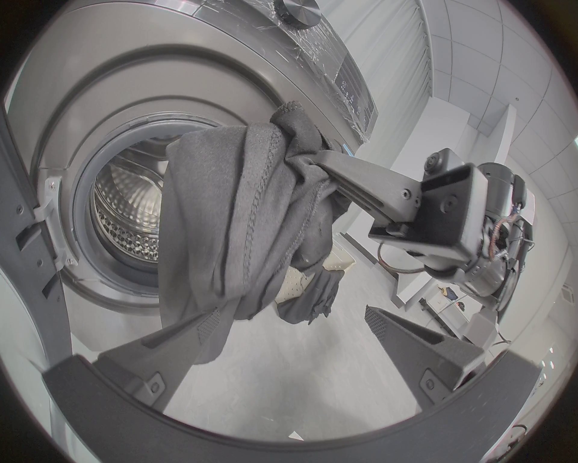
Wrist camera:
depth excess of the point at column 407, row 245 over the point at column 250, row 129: 2.4 cm
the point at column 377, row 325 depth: 8.0 cm
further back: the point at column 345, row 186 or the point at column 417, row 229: The point at column 345, row 186
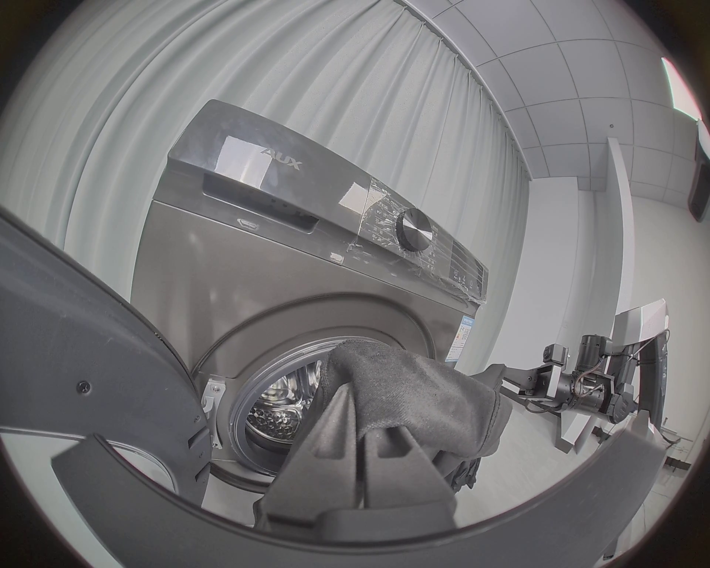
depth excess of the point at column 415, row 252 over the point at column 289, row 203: 9.0 cm
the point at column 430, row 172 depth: 96.4 cm
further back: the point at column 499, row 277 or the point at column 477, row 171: The point at column 499, row 277
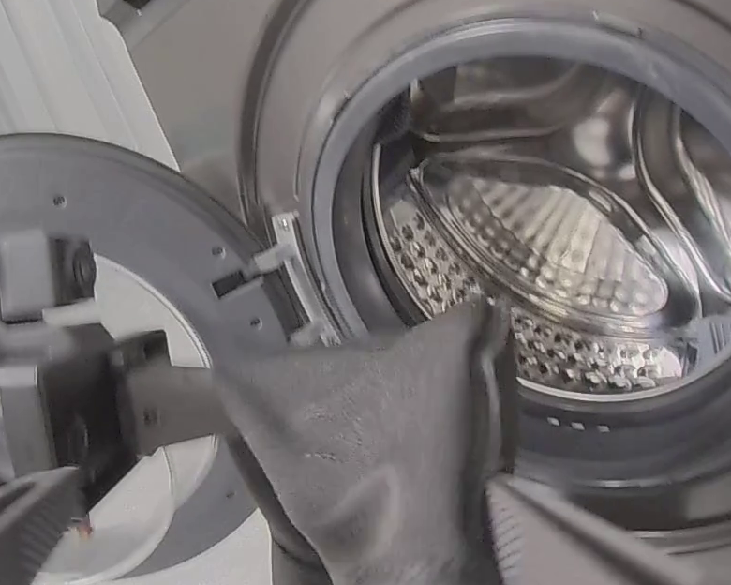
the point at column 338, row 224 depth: 36.3 cm
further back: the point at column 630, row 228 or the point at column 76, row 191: The point at column 630, row 228
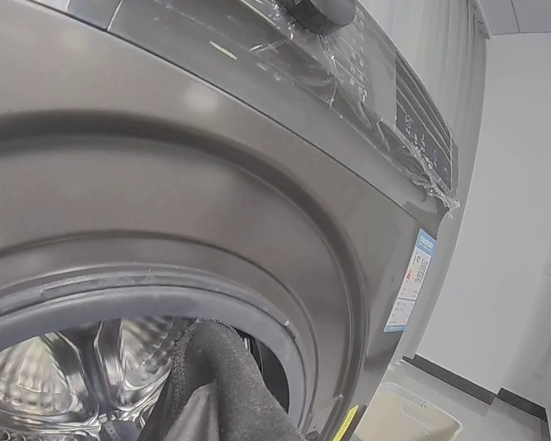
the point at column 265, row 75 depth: 14.2 cm
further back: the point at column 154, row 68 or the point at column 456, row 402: The point at column 456, row 402
